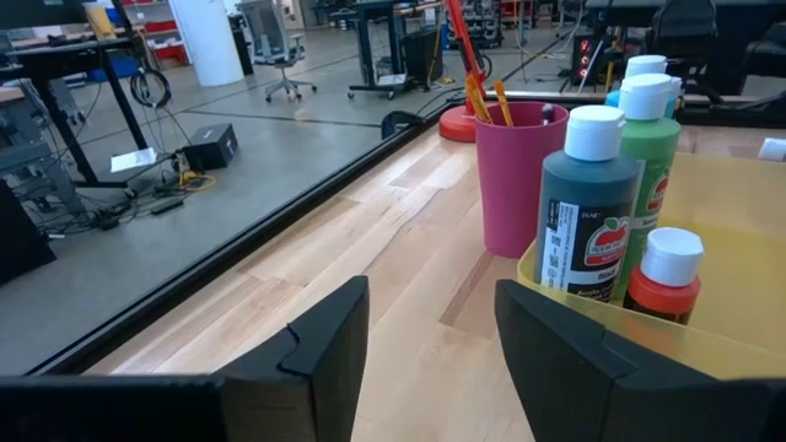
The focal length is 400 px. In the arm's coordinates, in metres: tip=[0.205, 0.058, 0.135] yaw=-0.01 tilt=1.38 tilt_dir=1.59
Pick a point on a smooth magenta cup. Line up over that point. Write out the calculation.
Smooth magenta cup: pixel (518, 174)
Where the gripper would land: below the image
Offset right in the image ≈ 0.081 m
Offset up in the image ≈ 0.216 m
Image right, in the arm's axes = (cos(yaw), sin(yaw)) = (cos(-0.01), sin(-0.01)) = (1.000, -0.010)
Image up, in the arm's axes = (-sin(yaw), cos(yaw)) = (0.010, 1.000)
Move = offset right × image right + offset up × image up = 0.081 × (1.000, -0.010) + 0.216 × (0.010, 1.000) = (0.083, 0.215) m
Goal = tip + move = (0.205, 0.058) + (0.083, 0.215) = (0.288, 0.273) m
Length of the move = √(0.083² + 0.215²) = 0.230 m
Lined up to begin with (within 0.02 m)? 0.230 ≥ 0.02, so no
